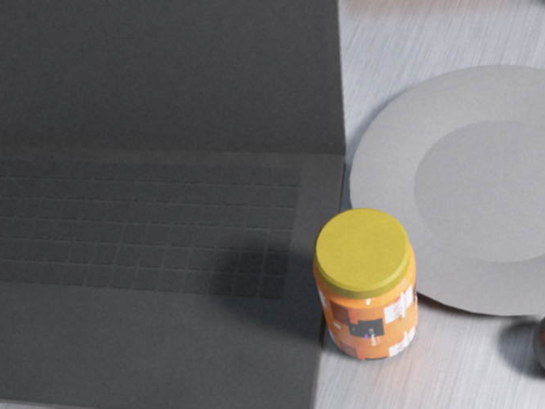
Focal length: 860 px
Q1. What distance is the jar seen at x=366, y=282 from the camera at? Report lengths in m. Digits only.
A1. 0.495

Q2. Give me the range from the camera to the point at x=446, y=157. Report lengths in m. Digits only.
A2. 0.654

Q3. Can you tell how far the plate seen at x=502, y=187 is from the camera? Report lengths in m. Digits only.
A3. 0.632

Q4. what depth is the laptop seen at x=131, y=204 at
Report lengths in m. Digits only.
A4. 0.669

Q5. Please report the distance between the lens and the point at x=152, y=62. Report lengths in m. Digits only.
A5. 0.649

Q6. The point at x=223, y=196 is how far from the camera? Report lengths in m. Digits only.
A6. 0.658

